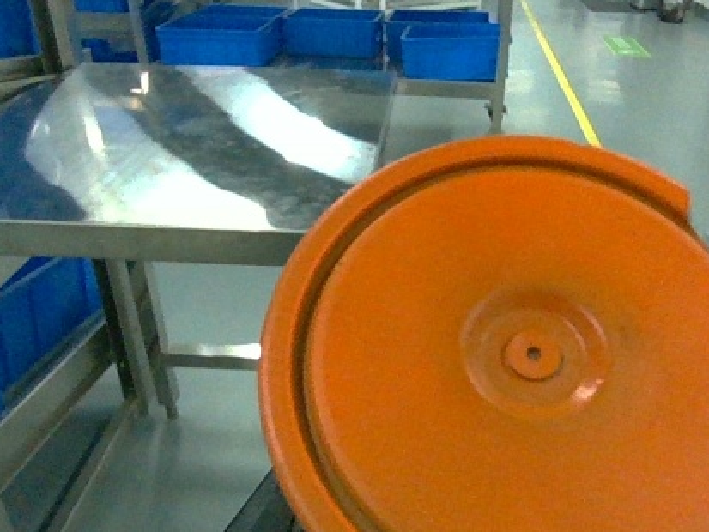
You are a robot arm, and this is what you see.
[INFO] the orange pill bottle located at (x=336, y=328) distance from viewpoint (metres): Not in frame
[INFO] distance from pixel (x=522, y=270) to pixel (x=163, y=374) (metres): 1.516
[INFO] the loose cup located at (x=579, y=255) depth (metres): Not in view
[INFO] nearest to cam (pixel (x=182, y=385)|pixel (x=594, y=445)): pixel (x=594, y=445)
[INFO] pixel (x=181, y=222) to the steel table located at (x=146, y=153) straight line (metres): 0.210
